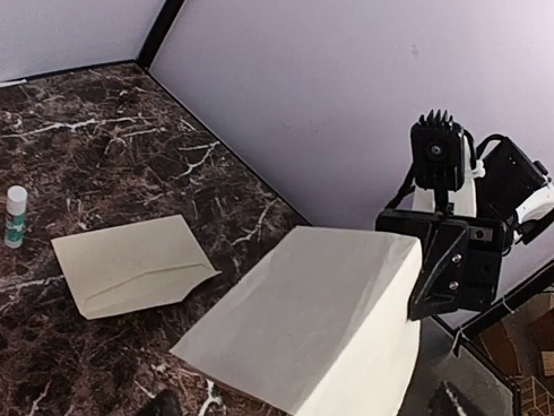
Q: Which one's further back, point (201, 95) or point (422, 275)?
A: point (201, 95)
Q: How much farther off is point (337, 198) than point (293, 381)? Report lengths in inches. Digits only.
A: 25.9
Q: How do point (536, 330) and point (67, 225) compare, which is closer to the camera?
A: point (67, 225)
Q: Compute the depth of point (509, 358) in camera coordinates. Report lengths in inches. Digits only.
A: 65.3
